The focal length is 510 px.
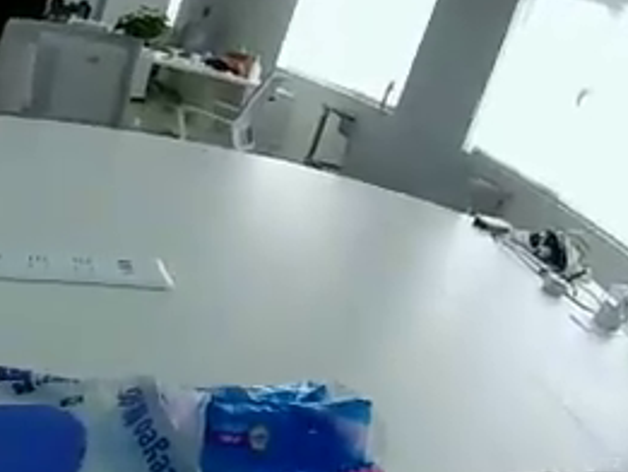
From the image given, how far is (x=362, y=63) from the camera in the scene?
140.71 inches

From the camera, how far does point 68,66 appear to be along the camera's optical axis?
1.383m

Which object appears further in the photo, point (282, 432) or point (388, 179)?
point (388, 179)

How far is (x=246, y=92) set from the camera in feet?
11.112

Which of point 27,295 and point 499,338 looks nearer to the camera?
point 27,295

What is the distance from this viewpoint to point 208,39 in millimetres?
5359

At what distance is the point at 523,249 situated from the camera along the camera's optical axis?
1446 millimetres

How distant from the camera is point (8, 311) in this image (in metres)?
0.327

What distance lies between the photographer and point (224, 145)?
278.4 cm

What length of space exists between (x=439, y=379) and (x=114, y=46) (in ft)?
4.608

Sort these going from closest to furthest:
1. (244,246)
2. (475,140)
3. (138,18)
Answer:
1. (244,246)
2. (475,140)
3. (138,18)

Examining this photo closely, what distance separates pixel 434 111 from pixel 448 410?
2642mm

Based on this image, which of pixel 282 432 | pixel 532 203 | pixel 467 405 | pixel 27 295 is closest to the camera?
pixel 282 432

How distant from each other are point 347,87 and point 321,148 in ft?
2.270

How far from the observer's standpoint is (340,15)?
12.491ft

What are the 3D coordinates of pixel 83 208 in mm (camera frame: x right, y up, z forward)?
(-260, 40, 540)

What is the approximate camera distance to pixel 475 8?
8.782ft

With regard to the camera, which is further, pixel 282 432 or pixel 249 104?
pixel 249 104

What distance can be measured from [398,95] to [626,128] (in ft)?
5.076

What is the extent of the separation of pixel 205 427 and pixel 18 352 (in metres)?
0.147

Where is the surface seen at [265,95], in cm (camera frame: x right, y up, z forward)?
(-25.2, 82.1, 286.7)

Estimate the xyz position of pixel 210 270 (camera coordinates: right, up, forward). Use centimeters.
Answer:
(-10.5, -3.5, 51.1)

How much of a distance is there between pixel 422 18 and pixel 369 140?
0.969 metres
